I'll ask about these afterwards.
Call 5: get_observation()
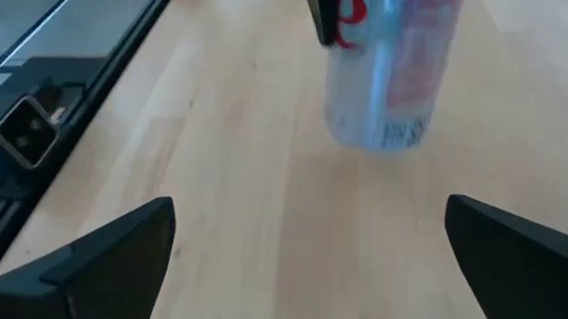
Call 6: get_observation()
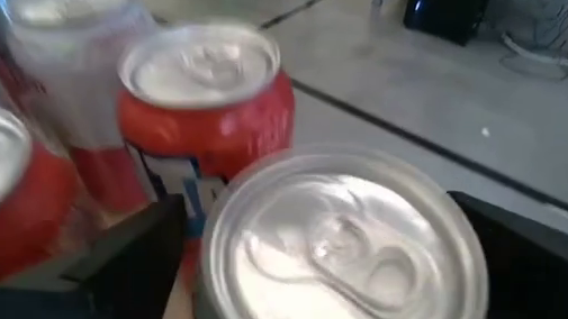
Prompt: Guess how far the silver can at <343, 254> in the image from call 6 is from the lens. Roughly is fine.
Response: Roughly 81 millimeters

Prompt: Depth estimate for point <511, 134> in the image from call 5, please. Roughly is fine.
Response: Roughly 267 millimeters

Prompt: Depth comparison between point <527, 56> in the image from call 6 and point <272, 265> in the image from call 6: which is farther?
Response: Point <527, 56> in the image from call 6

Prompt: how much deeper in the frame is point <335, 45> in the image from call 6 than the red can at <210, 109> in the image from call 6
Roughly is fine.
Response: Roughly 1992 millimeters

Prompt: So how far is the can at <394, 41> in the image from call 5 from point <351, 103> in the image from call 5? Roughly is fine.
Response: Roughly 44 millimeters

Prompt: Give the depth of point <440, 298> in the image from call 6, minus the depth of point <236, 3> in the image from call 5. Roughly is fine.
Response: -381 millimeters

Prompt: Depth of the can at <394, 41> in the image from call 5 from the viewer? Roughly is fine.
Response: Roughly 179 millimeters

